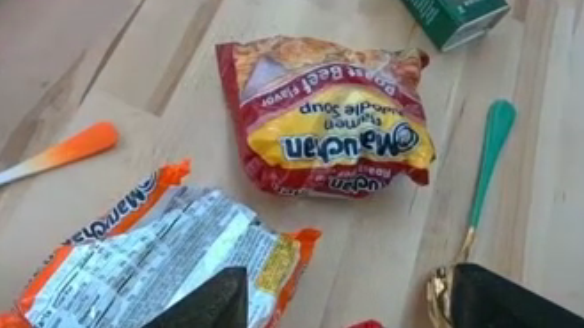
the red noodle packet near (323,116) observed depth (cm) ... 33
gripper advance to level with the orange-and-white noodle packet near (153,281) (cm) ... 14
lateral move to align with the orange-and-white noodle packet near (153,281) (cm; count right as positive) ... -8
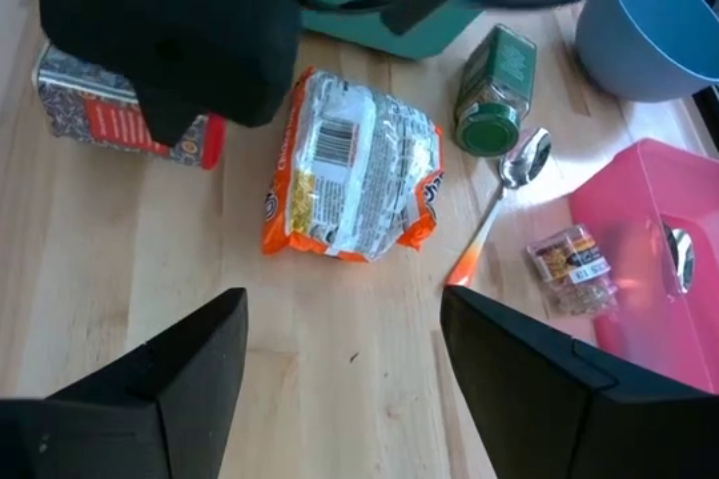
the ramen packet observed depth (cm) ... 26
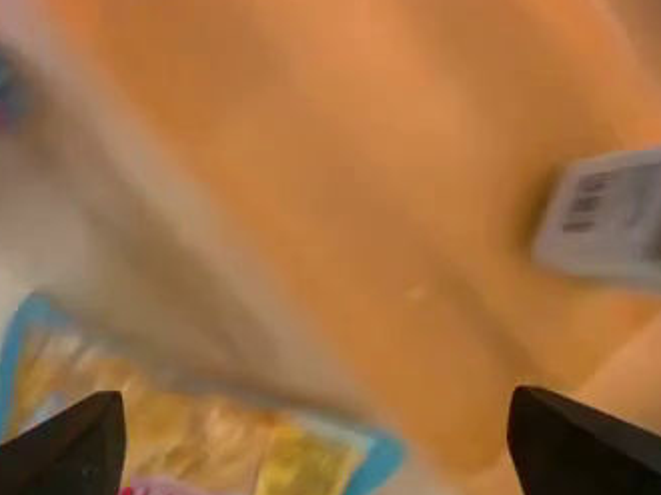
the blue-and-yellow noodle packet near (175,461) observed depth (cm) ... 22
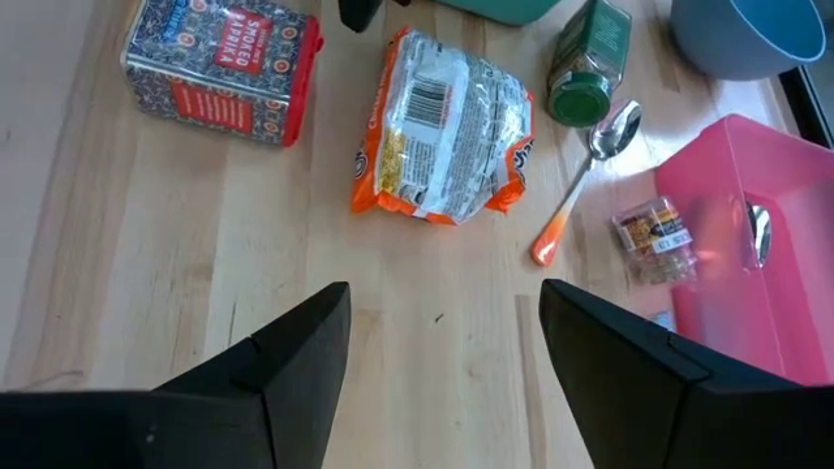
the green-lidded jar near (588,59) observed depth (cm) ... 31
